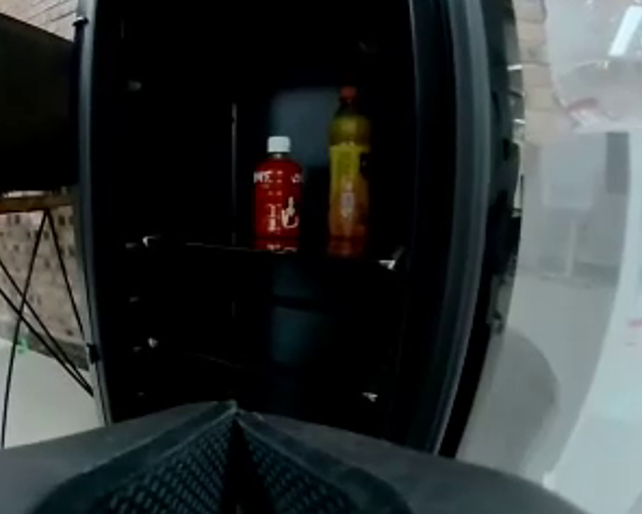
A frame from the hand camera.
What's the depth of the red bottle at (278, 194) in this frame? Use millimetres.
Roughly 406 mm

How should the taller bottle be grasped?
Gently around its middle, kept upright.

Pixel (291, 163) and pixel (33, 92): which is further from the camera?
Pixel (33, 92)

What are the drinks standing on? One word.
Shelf

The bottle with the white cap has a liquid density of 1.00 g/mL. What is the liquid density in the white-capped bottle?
The liquid density is 1.00 g/mL.

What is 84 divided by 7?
84 divided by 7 is 12.

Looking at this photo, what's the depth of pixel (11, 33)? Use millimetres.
Roughly 503 mm

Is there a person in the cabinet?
No, there is no person in the cabinet.

